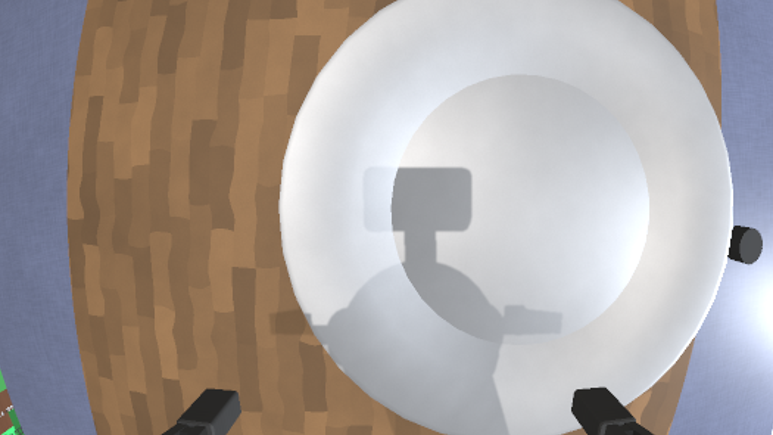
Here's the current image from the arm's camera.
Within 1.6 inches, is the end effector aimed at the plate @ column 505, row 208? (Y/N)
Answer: N.
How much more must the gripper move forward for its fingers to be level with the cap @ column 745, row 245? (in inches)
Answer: About 4.2 inches, forward only.
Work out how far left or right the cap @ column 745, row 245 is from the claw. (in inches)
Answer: It's 8.3 inches to the right.
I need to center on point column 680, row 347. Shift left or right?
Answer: Confirmed: right.
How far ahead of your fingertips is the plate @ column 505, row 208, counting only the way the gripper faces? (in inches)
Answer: 4.6 inches along the approach axis.
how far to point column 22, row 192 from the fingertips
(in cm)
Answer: It measures 29.7 centimeters.
